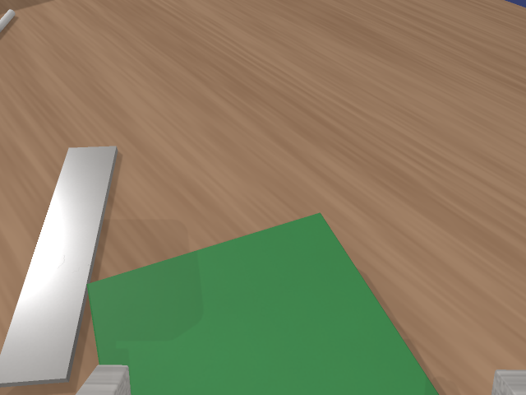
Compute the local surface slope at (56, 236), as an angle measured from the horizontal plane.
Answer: 0 deg
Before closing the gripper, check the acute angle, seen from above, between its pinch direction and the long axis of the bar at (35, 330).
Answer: 84 deg
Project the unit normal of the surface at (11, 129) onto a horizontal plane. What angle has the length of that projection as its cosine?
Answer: 90 deg
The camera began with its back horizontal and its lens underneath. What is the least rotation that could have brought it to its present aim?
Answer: 43 deg
